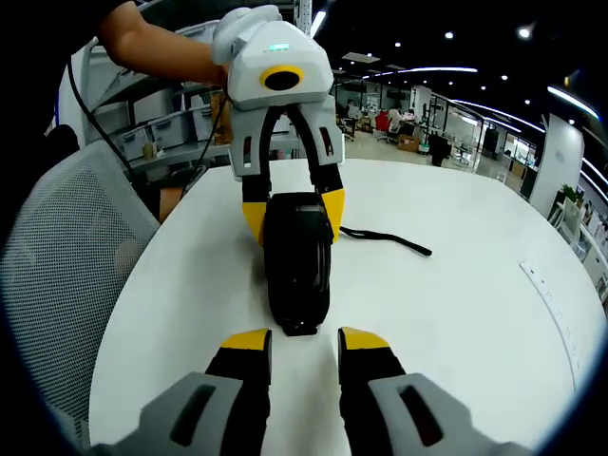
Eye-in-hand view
point column 383, row 155 distance to camera (centimetres): 335
farther from lens, point column 464, row 135 or point column 143, row 321: point column 464, row 135
which nearer point column 286, row 190 or point column 227, row 250: point column 227, row 250
